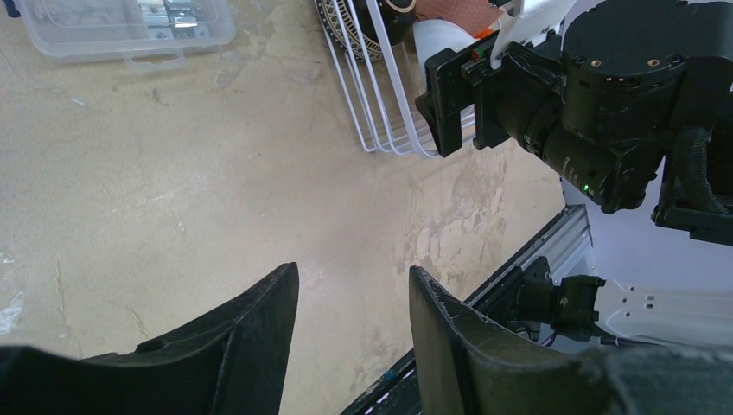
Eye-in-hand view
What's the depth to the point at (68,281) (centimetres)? Approximately 27.4 cm
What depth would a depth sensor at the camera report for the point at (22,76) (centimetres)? Approximately 26.1 cm
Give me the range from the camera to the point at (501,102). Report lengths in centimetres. Approximately 27.8 cm
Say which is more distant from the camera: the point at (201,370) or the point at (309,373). The point at (309,373)
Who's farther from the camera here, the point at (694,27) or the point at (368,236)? The point at (368,236)
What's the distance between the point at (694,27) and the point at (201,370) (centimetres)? Approximately 22.9 cm
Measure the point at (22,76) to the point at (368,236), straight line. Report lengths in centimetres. Approximately 33.0 cm
